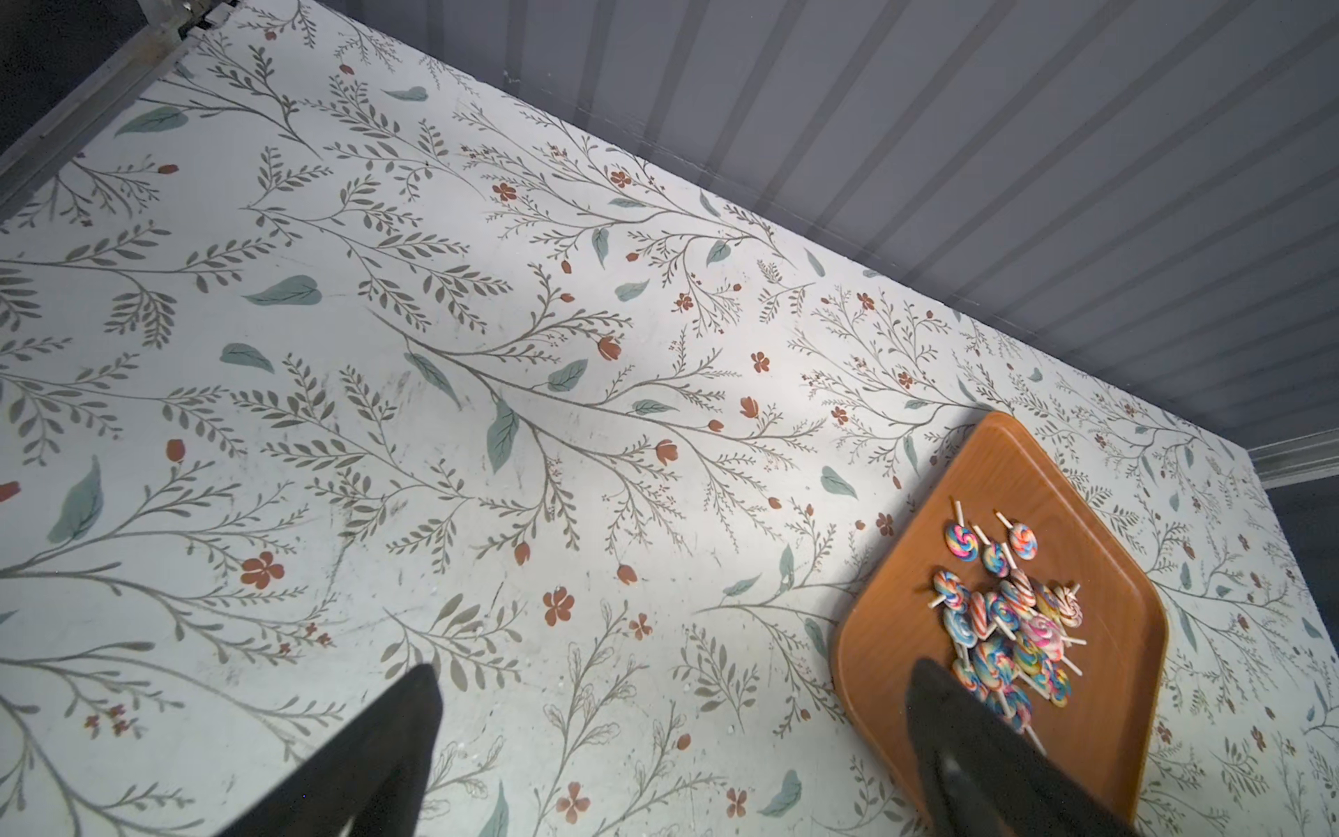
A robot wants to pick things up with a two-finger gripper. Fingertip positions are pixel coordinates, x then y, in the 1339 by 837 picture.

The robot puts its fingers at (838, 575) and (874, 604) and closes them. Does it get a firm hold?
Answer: Yes

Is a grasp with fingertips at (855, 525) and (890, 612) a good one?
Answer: Yes

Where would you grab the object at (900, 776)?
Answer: [[874, 525], [909, 552]]

